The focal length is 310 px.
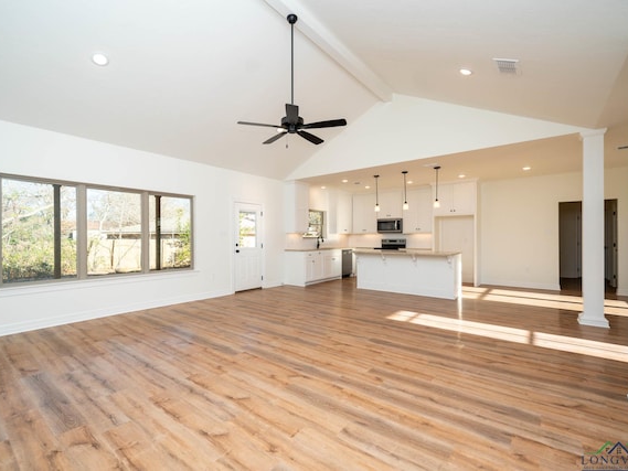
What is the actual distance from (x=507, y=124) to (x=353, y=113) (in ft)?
8.36

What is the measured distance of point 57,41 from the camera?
3109mm

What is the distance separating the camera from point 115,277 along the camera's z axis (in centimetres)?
499

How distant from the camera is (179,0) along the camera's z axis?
9.93 feet

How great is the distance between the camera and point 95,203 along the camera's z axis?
15.9 feet

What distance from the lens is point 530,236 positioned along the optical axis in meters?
7.54

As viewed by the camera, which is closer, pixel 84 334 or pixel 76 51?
pixel 76 51

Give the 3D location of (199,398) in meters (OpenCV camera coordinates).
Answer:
(-0.90, 1.27, 2.38)

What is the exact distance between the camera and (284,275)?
8.16 metres

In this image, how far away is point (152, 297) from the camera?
5.44 metres

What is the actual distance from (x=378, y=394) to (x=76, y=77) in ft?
15.4

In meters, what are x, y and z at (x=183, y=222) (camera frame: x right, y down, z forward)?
(-2.57, -0.26, 6.01)

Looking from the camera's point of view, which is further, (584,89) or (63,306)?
(63,306)

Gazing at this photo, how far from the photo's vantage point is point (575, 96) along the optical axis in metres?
3.49

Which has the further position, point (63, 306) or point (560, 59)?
point (63, 306)

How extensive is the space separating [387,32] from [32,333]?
18.7 ft

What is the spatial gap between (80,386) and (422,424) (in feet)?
8.97

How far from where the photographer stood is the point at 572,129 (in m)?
4.32

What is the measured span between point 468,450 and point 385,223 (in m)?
7.68

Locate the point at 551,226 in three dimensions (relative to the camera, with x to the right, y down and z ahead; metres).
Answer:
(5.45, -0.20, 7.32)

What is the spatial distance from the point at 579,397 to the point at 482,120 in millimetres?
3934

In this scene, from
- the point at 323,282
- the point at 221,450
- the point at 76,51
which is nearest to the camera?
the point at 221,450

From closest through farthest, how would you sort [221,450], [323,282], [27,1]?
[221,450]
[27,1]
[323,282]
